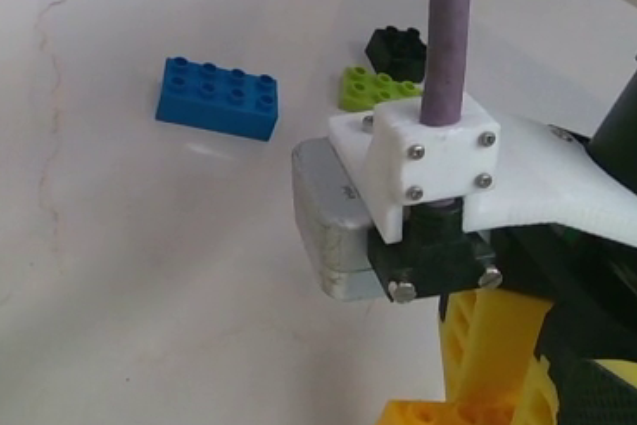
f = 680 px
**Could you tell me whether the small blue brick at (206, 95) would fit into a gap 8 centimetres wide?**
Yep.

